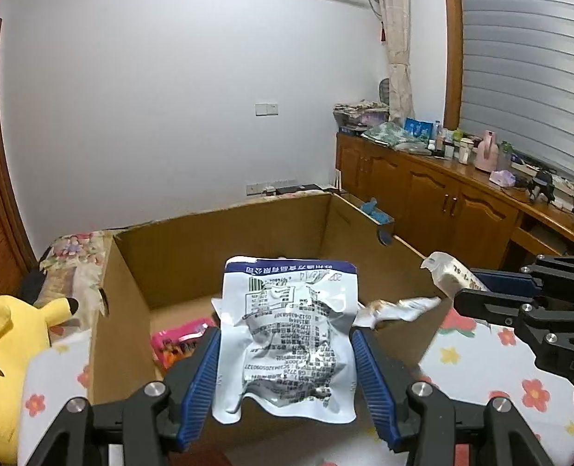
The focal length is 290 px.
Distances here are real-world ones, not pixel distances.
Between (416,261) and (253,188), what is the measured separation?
6.500 ft

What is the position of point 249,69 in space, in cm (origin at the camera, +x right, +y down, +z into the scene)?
(-26.1, -114.6, 173.9)

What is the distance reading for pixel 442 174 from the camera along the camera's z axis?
1352mm

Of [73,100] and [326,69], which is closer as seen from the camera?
[73,100]

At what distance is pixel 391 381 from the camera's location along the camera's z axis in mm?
78

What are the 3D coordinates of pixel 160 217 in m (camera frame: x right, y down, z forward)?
(-0.935, -0.129, 1.958)

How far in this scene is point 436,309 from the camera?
0.209 m

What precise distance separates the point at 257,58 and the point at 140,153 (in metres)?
1.028

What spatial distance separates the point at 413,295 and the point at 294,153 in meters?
2.026

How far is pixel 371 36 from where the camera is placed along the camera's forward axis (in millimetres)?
1909

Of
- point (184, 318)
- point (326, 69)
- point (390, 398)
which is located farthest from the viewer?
point (326, 69)

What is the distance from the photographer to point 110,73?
1.362 meters

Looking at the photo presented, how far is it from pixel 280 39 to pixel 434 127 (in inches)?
49.03

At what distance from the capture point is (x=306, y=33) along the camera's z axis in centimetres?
174.7

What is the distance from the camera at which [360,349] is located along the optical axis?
10.6cm

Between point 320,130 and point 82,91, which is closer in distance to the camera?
point 82,91

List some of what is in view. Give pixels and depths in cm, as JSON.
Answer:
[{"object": "silver foil snack packet", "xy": [288, 337], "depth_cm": 11.9}, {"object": "open cardboard box", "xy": [131, 272], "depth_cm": 32.7}, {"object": "wooden sideboard", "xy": [455, 198], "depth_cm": 129.1}]

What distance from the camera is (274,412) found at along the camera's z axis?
10.3 centimetres
